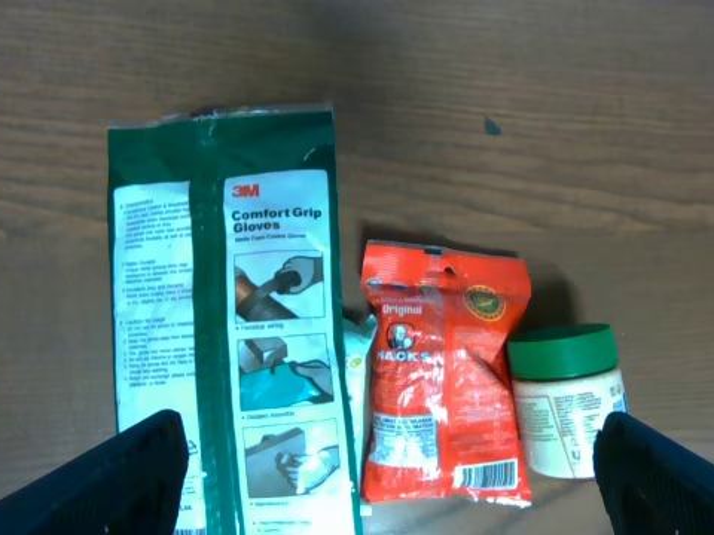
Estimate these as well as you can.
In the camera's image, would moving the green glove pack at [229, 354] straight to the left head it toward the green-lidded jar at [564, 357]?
no

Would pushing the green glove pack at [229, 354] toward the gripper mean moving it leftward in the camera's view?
no

